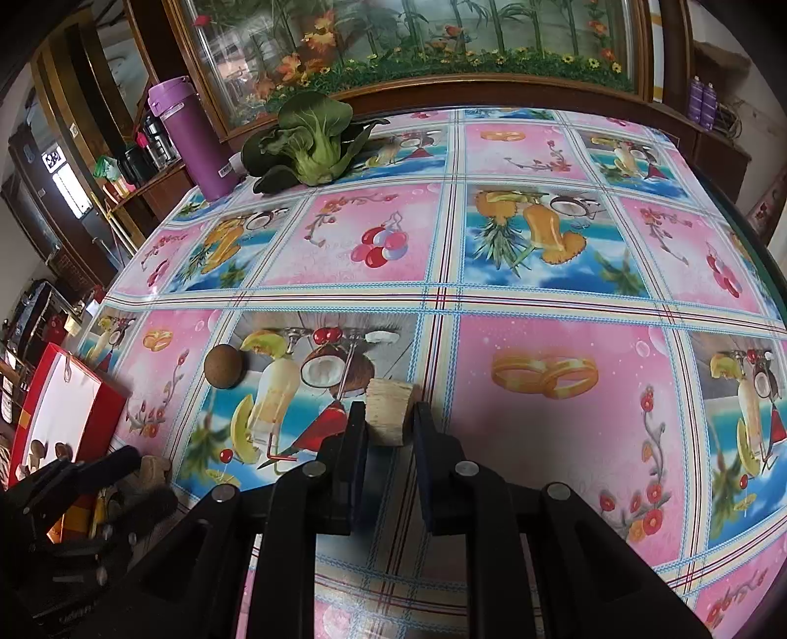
How much is the width of the pale cut chunk (cm)? Answer in a sentence. The pale cut chunk is approximately 1.6 cm in width.
Please report the distance between the lens and the pale cut chunk. (in cm) Answer in a sentence. The photo places the pale cut chunk at a depth of 11.4 cm.
Depth-wise, which is further back, the round brown fruit or the purple bottle? Answer in a sentence. Between the round brown fruit and the purple bottle, the more distant from the lens is the purple bottle.
how far is it the round brown fruit @ (224, 366) to the pale cut chunk @ (389, 412)
(in cm) Answer in a sentence. The Euclidean distance from the round brown fruit to the pale cut chunk measures 9.9 cm.
